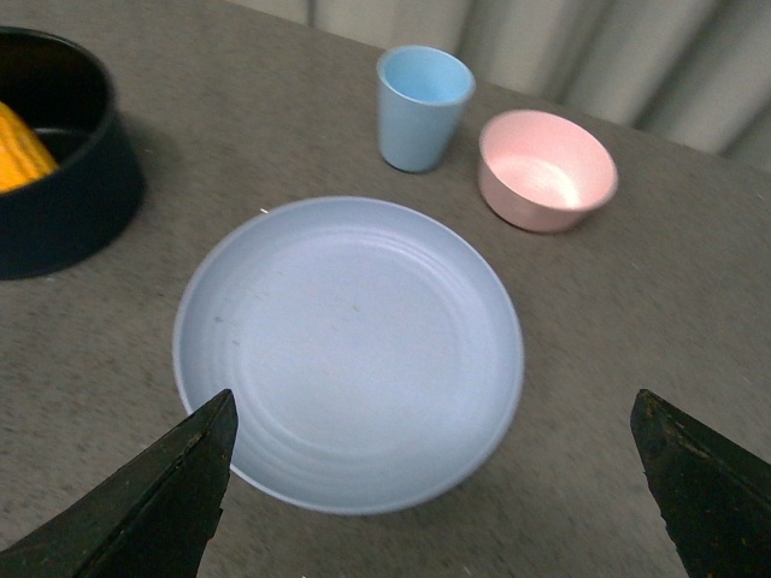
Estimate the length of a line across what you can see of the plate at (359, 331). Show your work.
Physical span ≈ 21.5 cm
Edges: (174, 355), (523, 355)
Span in pixels = 523 − 174 = 349 px
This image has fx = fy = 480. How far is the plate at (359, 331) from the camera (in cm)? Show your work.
Depth = focal length × physical span ÷ span in pixels = 480 × 21.5 ÷ 349 = 29.6 cm
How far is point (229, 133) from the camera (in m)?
0.434
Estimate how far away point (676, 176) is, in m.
0.489
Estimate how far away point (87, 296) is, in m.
0.326
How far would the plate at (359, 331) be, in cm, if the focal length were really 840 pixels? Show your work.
Depth = focal length × physical span ÷ span in pixels = 840 × 21.5 ÷ 349 = 51.7 cm
